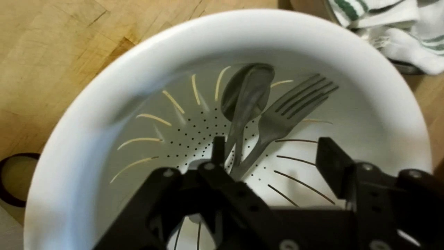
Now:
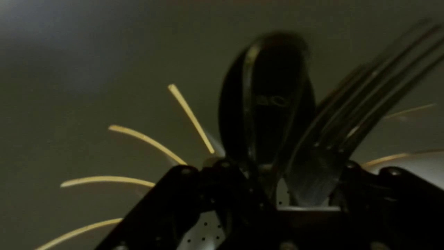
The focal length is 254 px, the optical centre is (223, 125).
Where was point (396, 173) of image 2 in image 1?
on the gripper
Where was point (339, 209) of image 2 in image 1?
on the gripper
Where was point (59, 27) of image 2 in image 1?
out of view
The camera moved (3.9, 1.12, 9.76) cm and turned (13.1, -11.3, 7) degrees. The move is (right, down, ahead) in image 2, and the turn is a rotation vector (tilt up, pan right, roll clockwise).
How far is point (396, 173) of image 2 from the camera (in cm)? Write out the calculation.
In image 1: it moves with the camera, so can't triangulate
Depth by eye: about 11.7 cm
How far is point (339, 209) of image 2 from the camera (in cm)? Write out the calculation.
In image 1: it moves with the camera, so can't triangulate
Depth by eye: about 10.0 cm
